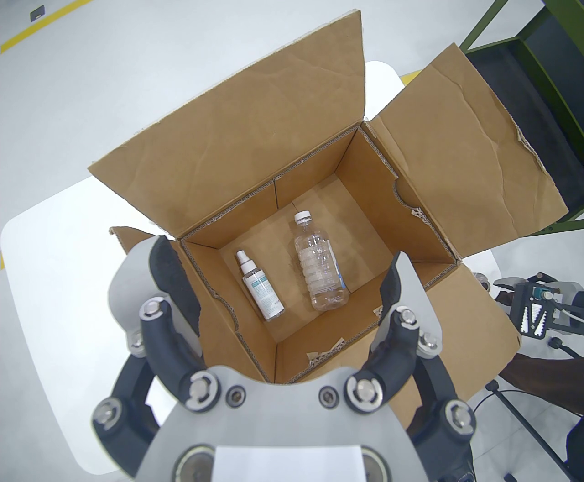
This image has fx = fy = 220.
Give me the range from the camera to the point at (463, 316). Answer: approx. 25.2 cm
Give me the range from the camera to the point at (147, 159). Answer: approx. 20.1 cm
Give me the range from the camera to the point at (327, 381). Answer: approx. 6.0 cm
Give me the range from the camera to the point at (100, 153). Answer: approx. 108.5 cm
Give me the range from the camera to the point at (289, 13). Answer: approx. 118.4 cm
